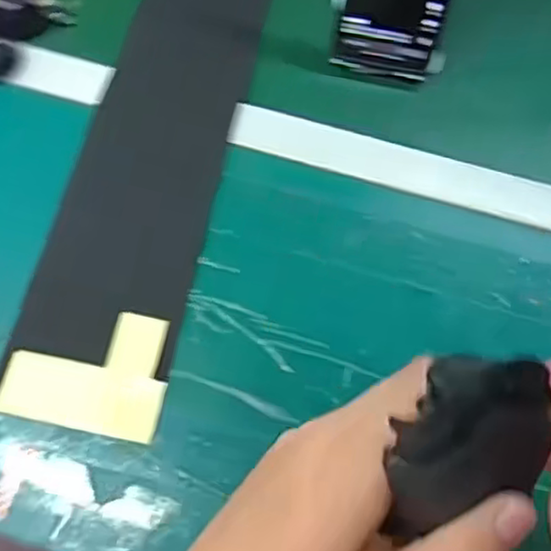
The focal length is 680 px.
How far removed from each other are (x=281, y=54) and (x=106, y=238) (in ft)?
0.750

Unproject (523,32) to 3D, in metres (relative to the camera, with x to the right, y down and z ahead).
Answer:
(0.206, -0.203, 0.570)

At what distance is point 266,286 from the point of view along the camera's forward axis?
0.469 metres

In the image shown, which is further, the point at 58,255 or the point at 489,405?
the point at 58,255

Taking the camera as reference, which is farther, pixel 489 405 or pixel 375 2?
pixel 375 2

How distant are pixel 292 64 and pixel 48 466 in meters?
0.384

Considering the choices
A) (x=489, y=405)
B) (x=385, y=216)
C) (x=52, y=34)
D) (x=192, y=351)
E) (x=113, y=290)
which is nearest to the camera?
(x=489, y=405)

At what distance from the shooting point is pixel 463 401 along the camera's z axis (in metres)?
0.186

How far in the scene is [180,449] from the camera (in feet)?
1.374

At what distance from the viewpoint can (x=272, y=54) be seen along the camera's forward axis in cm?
58.9

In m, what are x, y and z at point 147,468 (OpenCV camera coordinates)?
(-0.078, 0.116, 0.411)

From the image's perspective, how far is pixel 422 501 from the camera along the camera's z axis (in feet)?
0.680

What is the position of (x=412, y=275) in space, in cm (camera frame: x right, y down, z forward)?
(9.3, -0.1, 46.9)

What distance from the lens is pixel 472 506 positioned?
204 mm

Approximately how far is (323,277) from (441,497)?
27.7cm

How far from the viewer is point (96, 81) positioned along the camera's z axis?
0.517m

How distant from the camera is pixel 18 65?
51.9 cm

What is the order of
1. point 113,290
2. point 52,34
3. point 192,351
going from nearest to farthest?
1. point 192,351
2. point 52,34
3. point 113,290

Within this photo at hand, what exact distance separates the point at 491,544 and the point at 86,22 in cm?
51.7

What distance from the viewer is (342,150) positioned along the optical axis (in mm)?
525

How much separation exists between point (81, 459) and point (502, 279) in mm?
299

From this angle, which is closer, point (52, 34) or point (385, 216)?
point (385, 216)

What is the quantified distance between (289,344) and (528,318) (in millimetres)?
159
